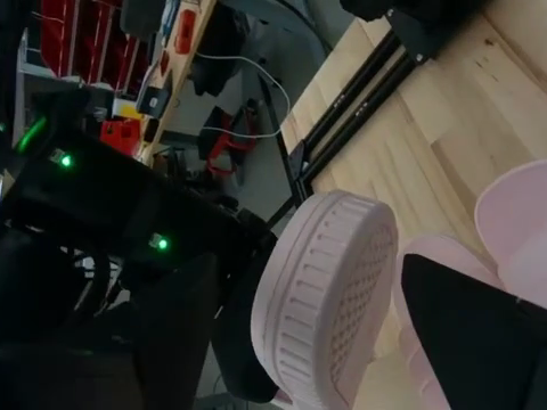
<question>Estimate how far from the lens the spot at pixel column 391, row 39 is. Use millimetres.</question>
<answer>553 millimetres</answer>
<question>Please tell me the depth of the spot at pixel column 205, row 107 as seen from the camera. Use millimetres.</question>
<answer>3311 millimetres</answer>
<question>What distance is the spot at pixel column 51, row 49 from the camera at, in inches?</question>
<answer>145.9 inches</answer>
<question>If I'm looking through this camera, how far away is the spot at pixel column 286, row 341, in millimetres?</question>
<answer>118 millimetres</answer>
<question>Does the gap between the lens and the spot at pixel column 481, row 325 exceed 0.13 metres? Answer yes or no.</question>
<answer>no</answer>
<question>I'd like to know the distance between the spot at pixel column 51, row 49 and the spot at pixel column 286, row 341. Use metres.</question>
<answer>4.518 metres</answer>
